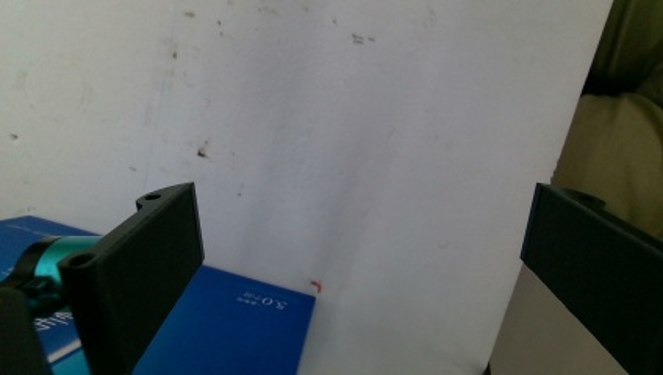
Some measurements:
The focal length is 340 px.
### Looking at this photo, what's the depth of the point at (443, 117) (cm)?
24.5 centimetres

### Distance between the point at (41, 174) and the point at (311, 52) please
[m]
0.238 metres

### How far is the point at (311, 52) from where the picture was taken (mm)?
246 millimetres

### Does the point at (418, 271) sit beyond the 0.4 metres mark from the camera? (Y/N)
N

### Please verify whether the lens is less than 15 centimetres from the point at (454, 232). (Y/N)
N

